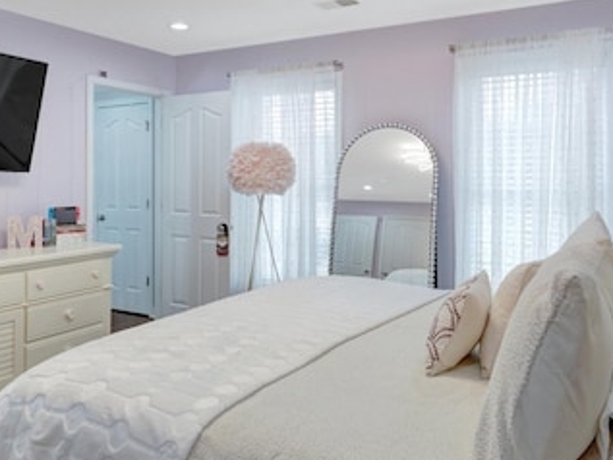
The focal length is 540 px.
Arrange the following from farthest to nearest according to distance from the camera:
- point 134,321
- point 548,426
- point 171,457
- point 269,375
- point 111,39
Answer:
point 134,321 → point 111,39 → point 269,375 → point 171,457 → point 548,426

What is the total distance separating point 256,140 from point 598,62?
8.29 ft

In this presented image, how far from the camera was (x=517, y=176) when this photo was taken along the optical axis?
3.42 m

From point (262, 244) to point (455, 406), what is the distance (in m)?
3.25

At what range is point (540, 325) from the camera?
1.00 m

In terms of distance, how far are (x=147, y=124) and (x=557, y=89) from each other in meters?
3.56

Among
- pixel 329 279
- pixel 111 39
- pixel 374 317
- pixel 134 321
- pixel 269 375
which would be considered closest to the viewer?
pixel 269 375

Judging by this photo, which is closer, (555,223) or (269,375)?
(269,375)

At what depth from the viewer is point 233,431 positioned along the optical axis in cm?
126

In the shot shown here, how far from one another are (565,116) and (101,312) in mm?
3265

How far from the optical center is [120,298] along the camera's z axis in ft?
17.9

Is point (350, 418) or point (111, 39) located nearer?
point (350, 418)

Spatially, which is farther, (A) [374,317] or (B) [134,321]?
(B) [134,321]

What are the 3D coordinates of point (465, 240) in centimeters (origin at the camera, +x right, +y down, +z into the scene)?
(107, 6, 361)

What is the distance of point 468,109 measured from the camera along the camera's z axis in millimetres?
3549

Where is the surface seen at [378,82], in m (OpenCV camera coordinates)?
(0.54, -1.11, 3.95)

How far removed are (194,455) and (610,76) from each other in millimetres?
3146

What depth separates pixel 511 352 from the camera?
1.04 meters

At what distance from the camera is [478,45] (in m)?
3.48

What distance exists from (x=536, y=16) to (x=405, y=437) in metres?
3.10

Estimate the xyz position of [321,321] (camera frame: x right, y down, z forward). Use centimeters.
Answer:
(6, 34, 209)

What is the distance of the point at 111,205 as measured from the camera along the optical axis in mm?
5402

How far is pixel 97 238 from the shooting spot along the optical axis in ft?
17.8
